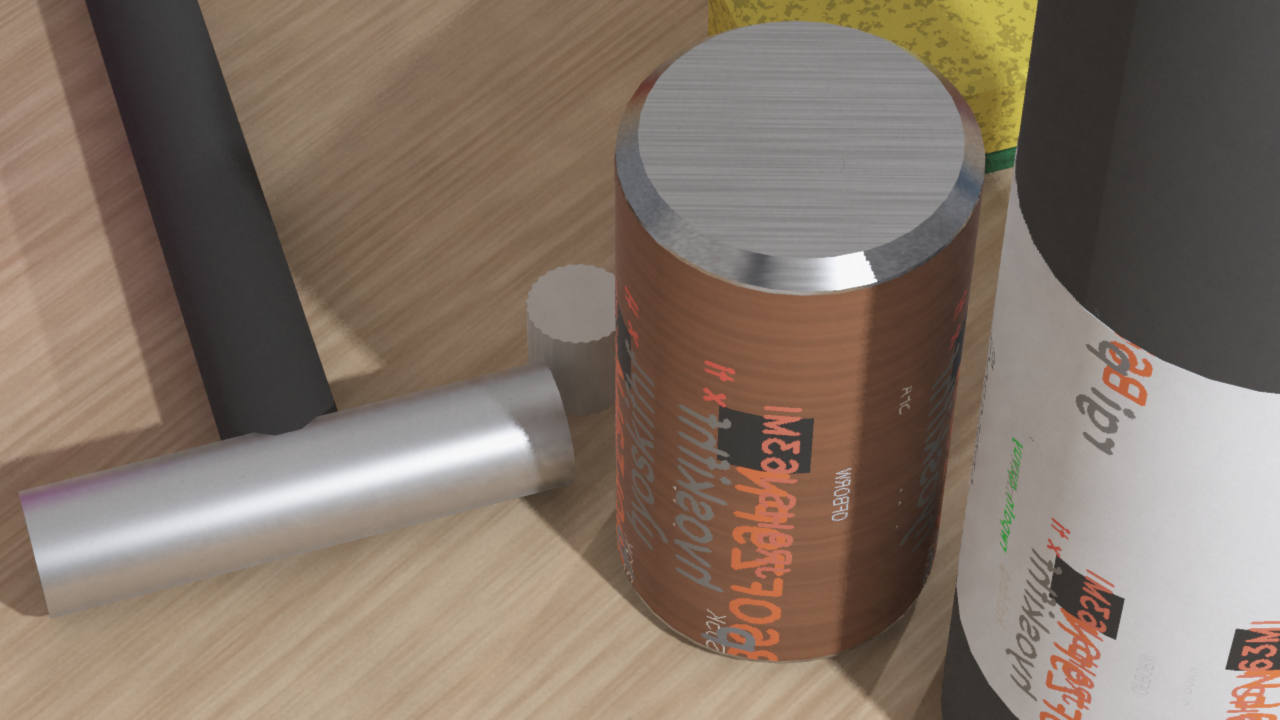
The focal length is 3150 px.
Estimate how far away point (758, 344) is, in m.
0.552
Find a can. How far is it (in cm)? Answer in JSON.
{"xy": [789, 333], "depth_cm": 54.9}
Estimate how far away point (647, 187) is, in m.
0.551
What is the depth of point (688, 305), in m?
0.553
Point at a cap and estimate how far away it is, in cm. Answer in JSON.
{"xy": [575, 334], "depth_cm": 65.6}
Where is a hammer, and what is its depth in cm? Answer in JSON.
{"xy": [261, 374], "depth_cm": 64.7}
